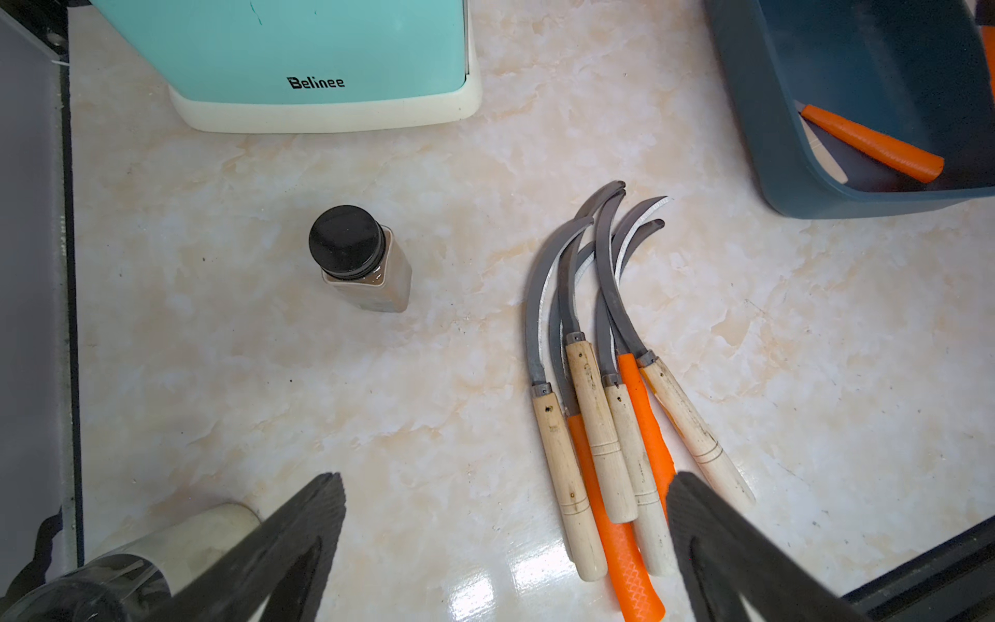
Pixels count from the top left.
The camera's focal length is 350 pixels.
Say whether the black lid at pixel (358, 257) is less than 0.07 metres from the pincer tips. No.
